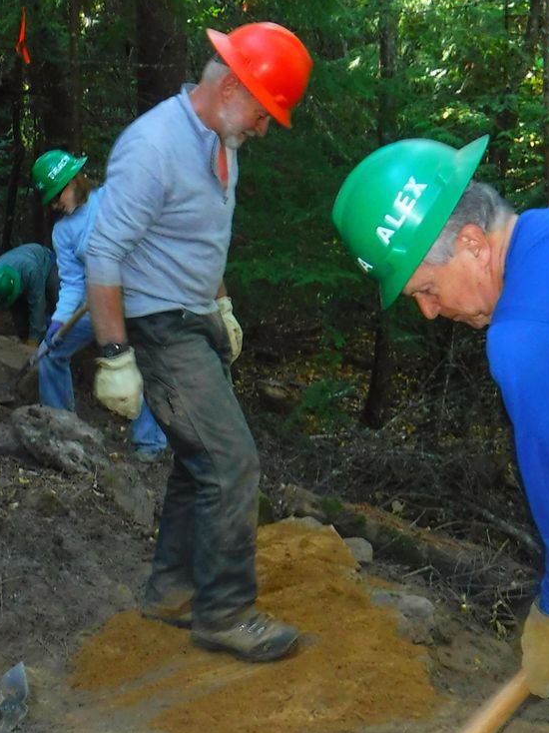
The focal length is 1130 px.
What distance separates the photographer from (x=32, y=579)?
17.6 ft

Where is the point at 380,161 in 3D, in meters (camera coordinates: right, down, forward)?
(0.26, -0.49, 2.77)

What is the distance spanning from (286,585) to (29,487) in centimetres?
182

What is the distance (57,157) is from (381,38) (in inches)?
119

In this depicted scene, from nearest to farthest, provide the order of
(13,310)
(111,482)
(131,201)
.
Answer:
(131,201) < (111,482) < (13,310)

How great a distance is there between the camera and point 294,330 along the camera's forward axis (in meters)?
11.9

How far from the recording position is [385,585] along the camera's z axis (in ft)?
18.8

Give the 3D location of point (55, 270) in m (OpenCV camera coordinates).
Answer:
(-1.86, -0.81, 9.72)

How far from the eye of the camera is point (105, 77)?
1094 cm

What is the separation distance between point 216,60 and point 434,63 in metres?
4.93

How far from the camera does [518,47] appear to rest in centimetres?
821

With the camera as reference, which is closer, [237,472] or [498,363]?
[498,363]

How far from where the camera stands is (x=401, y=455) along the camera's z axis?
28.0 feet

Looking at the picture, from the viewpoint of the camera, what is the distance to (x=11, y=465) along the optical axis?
665 cm

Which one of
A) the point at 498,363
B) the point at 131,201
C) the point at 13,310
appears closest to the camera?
the point at 498,363

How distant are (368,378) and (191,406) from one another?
284 inches

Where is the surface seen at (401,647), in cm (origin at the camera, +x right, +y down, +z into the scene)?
(54, 119, 472)

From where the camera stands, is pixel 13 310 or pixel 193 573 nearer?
pixel 193 573

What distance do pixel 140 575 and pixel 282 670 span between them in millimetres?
1455

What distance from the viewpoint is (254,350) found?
11.7m

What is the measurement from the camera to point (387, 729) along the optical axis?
13.6ft

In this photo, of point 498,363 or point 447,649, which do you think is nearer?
point 498,363

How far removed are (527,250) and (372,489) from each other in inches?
228
